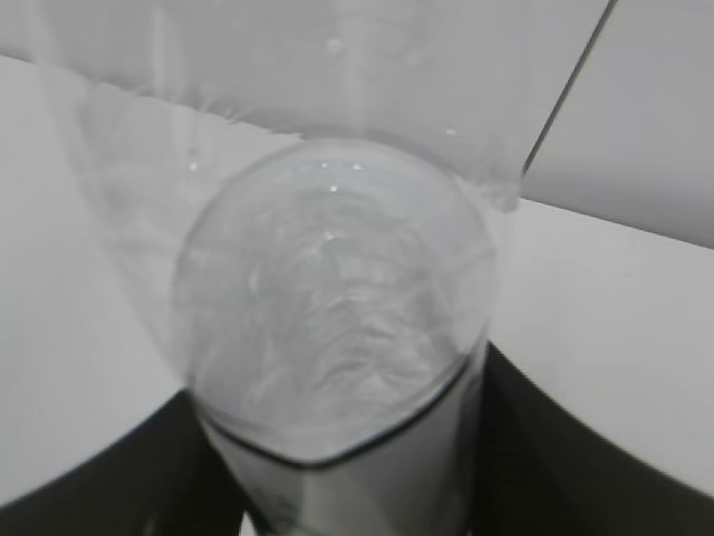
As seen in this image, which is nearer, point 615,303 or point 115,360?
point 115,360

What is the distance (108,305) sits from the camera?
273 millimetres

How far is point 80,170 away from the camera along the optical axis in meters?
0.317

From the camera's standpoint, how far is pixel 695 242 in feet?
1.203

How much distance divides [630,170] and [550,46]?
0.335 ft

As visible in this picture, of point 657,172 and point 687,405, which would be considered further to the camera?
point 657,172

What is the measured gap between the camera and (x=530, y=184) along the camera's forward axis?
358 mm

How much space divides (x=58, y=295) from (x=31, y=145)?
0.106m

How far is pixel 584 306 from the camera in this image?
298mm

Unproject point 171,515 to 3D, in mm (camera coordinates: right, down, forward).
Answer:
(-21, 30, 63)

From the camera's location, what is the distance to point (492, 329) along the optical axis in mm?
285

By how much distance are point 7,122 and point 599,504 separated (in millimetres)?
374

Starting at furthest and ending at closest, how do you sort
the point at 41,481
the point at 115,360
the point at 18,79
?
1. the point at 18,79
2. the point at 115,360
3. the point at 41,481

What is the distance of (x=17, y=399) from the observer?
0.803ft

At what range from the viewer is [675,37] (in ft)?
0.851

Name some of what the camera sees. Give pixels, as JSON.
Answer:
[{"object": "bottle", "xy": [336, 336]}]

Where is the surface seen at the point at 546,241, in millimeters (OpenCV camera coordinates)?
(109, -3, 320)

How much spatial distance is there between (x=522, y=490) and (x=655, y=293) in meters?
0.277
